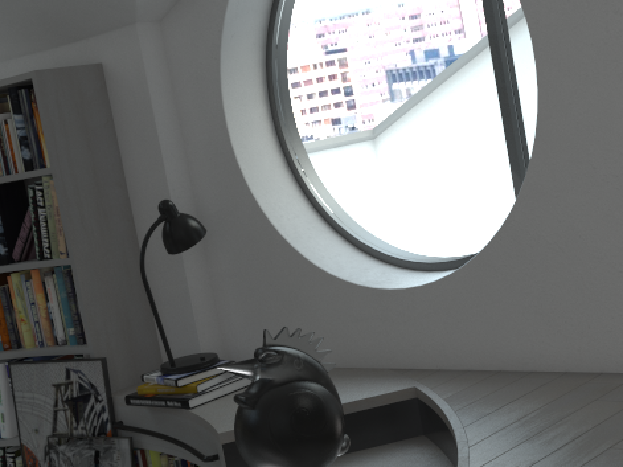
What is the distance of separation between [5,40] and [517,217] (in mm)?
2514

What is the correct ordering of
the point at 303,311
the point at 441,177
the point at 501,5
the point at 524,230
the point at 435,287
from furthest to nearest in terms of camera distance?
1. the point at 501,5
2. the point at 441,177
3. the point at 303,311
4. the point at 435,287
5. the point at 524,230

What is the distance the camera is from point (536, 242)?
382 cm

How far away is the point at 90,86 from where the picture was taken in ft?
16.1

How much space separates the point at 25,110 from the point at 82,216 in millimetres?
496

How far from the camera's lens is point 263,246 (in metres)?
4.71

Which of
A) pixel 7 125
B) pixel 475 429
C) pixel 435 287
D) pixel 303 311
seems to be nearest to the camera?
pixel 475 429

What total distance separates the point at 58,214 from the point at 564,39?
224 centimetres

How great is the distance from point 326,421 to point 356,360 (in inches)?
45.2

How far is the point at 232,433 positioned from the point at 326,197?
17763mm

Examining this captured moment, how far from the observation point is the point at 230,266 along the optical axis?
16.0 feet

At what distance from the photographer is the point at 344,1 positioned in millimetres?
34021

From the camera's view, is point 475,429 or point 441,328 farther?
point 441,328

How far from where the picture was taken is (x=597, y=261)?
3.68 metres

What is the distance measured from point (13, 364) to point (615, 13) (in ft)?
9.76

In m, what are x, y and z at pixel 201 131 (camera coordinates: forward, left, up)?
(4.82, 0.45, 0.42)

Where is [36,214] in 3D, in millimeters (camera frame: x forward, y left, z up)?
(4927, 1158, 78)

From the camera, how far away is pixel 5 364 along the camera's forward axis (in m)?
5.15

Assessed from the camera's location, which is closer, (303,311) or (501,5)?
(303,311)

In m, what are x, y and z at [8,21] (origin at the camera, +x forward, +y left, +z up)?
(4.98, 1.29, 0.90)

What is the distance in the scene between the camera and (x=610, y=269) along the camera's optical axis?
365 centimetres

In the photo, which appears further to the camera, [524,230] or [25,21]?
[25,21]

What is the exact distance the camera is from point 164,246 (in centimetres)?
457
